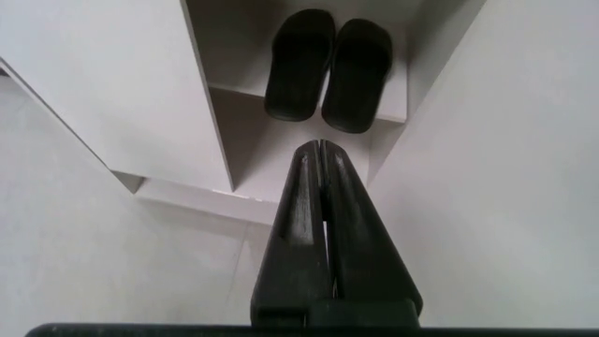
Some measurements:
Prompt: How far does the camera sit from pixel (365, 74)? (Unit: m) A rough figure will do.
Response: 0.44 metres

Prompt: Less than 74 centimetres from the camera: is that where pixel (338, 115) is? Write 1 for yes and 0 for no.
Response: 1

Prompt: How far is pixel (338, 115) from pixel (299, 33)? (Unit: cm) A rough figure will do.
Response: 14 centimetres

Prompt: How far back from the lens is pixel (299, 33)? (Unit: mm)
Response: 453 millimetres

